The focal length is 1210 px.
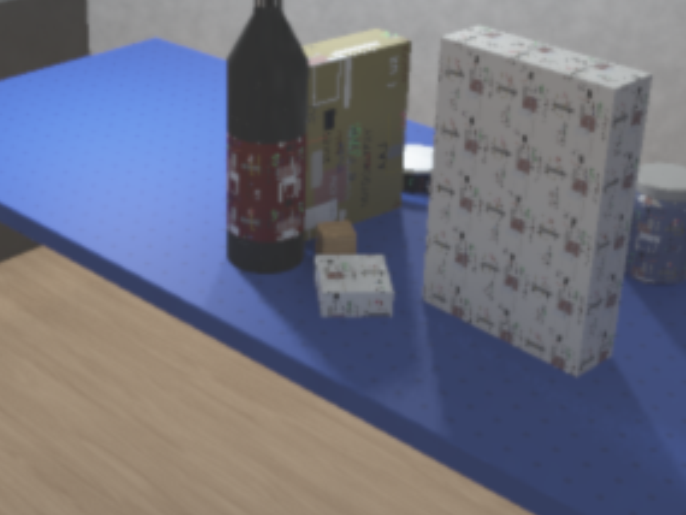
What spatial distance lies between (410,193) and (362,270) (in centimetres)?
26.9

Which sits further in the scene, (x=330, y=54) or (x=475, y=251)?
(x=330, y=54)

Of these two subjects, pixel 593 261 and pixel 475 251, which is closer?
pixel 593 261

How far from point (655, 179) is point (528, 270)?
0.746 ft

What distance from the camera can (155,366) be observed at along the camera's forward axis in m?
2.768

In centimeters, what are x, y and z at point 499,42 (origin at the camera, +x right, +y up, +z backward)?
(14.8, 20.5, -115.5)

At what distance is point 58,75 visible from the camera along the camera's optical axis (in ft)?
6.185

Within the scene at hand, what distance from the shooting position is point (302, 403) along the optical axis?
267.3 centimetres

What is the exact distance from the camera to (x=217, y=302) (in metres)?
1.277

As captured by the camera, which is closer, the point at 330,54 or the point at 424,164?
the point at 330,54

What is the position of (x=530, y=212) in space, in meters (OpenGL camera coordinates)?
(0.175, 0.043, -1.158)

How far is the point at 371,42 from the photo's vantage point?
1389mm

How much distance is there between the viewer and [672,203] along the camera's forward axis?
1304 mm

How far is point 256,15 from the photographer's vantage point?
1.231m

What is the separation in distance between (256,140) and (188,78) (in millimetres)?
670

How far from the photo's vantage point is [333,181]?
1.402 m

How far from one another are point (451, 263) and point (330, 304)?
12.9 centimetres
